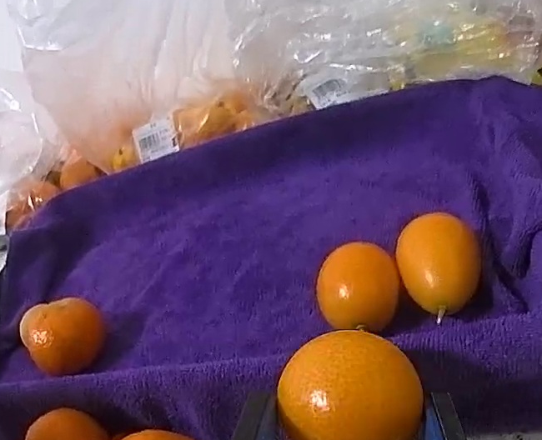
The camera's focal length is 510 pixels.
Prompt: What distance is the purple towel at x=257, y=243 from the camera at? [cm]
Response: 27.6 centimeters

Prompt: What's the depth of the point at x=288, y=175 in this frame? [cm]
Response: 32.6 centimeters

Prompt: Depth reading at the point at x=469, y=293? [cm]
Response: 16.8 centimeters

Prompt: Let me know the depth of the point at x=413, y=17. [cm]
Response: 27.4 centimeters

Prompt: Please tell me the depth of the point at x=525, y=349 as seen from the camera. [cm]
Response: 12.0 centimeters

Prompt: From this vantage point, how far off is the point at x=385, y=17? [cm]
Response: 28.3 centimeters

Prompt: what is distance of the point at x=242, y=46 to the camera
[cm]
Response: 34.5 centimeters

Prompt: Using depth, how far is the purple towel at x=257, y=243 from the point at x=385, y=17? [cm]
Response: 15.2 centimeters

